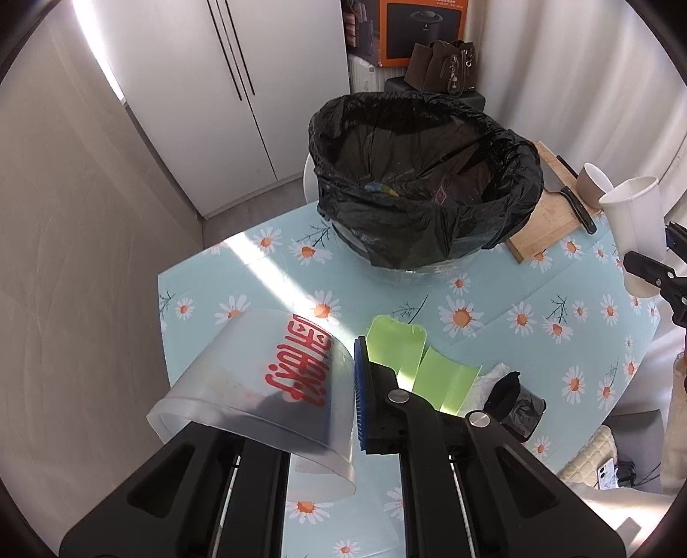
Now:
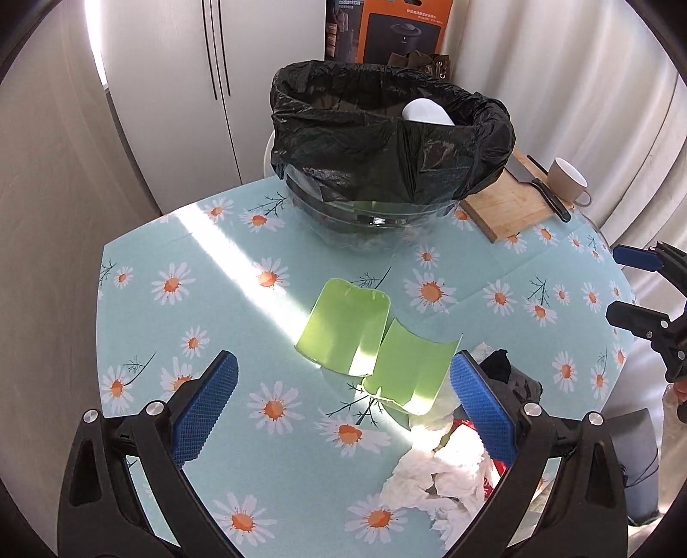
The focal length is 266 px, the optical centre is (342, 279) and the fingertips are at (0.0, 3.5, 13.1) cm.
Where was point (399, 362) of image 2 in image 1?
[433, 382]
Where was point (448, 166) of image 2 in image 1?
[478, 233]
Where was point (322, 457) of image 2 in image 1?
[370, 456]
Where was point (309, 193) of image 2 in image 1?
[355, 245]
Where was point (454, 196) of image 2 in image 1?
[483, 247]
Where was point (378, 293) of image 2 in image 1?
[417, 327]
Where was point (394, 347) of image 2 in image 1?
[429, 370]
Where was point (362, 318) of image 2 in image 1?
[403, 347]
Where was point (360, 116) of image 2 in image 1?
[401, 202]
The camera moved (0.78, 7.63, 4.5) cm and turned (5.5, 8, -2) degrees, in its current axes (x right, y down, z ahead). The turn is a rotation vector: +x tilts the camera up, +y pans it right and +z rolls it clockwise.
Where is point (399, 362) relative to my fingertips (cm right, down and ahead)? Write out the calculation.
Match in image 1: (433, 382)
Lens distortion: too large to triangulate
Depth by eye ≈ 24.5 cm
Right of the camera ≈ 5.6 cm
Down from the camera ≈ 8.1 cm
Offset = (right, down, depth) − fingertips = (5.6, 8.1, 24.5) − (0.0, 3.5, 13.1) = (5.6, 4.6, 11.4) cm
Is that point where the fingertips would close? no
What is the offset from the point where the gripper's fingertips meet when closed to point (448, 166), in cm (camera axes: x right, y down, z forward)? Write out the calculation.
Match in image 1: (478, 233)
Lens distortion: too large to triangulate
Depth by eye ≈ 19.3 cm
Right of the camera ≈ 8.7 cm
Down from the camera ≈ -9.4 cm
Offset = (right, down, depth) − fingertips = (8.7, -9.4, 19.3) − (0.0, 3.5, 13.1) = (8.7, -12.9, 6.2) cm
Is that point where the fingertips would close? no
